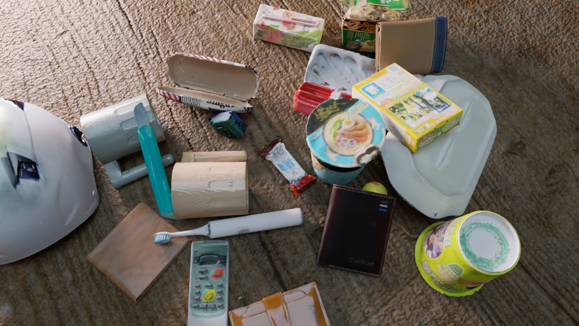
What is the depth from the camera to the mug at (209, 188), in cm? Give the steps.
Edge pixels: (170, 185), (248, 184)
Real span across the view ~ 11.8 cm
Span in pixels = sqrt((248 - 170)**2 + (185 - 184)**2) = 78 px
Focal length ~ 420 px
Distance from the camera = focal length * real span / span in pixels = 420 * 11.8 / 78 = 63.5 cm
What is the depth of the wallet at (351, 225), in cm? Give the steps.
Edge pixels: (363, 190), (347, 271)
Real span across the view ~ 12.1 cm
Span in pixels = sqrt((363 - 347)**2 + (271 - 190)**2) = 83 px
Distance from the camera = focal length * real span / span in pixels = 420 * 12.1 / 83 = 61.2 cm
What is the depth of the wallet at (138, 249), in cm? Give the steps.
Edge pixels: (164, 218), (110, 280)
Real span across the view ~ 12.1 cm
Span in pixels = sqrt((164 - 110)**2 + (280 - 218)**2) = 82 px
Distance from the camera = focal length * real span / span in pixels = 420 * 12.1 / 82 = 62.0 cm
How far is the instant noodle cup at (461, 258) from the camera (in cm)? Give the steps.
Edge pixels: (414, 253), (520, 253)
Real span across the view ~ 14.4 cm
Span in pixels = 520 - 414 = 106 px
Distance from the camera = focal length * real span / span in pixels = 420 * 14.4 / 106 = 57.1 cm
